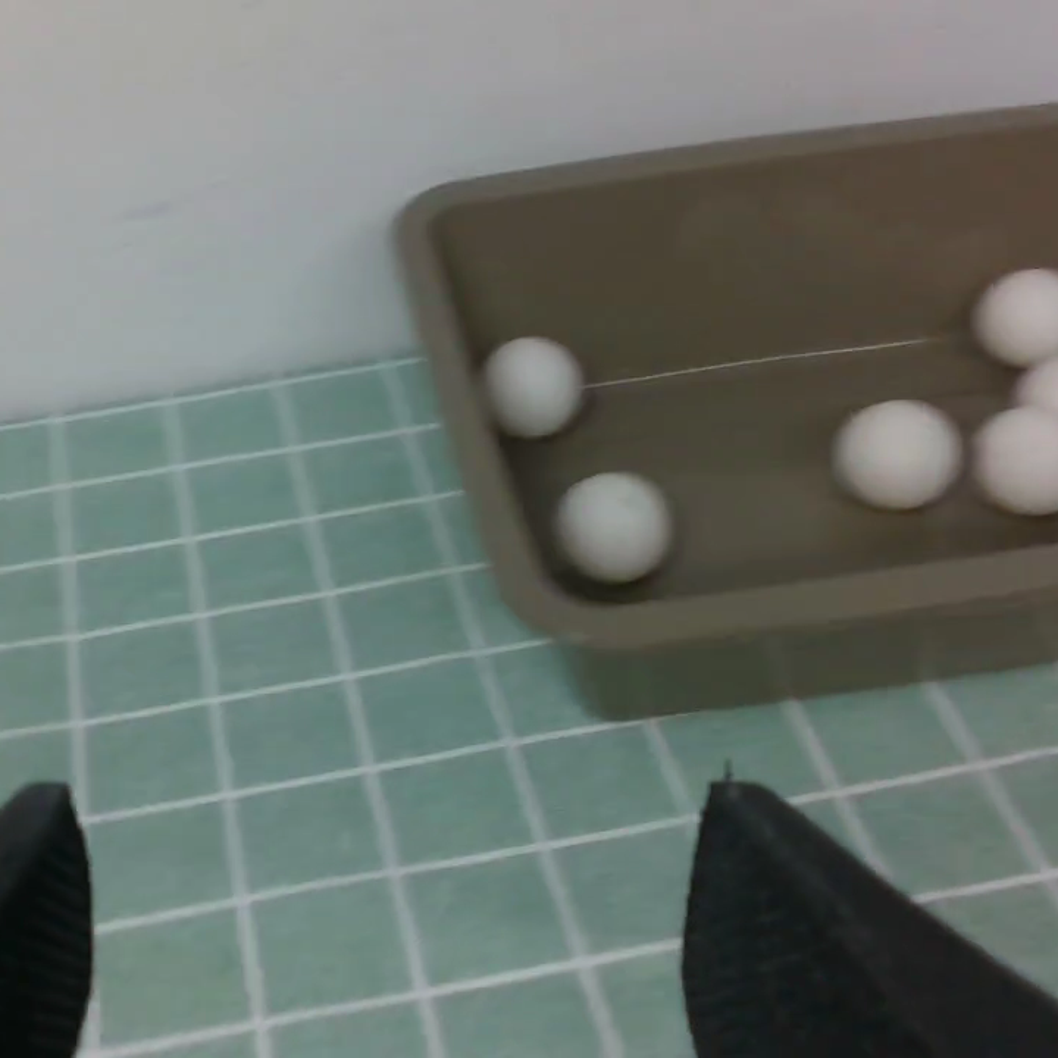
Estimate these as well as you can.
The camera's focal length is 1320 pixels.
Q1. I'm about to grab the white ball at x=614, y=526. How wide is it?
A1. 4.1 centimeters.

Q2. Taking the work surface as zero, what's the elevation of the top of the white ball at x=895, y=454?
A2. 3.8 centimeters.

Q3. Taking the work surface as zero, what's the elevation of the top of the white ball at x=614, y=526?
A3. 3.6 centimeters.

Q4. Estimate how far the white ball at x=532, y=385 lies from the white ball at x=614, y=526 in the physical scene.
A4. 7.6 centimeters.

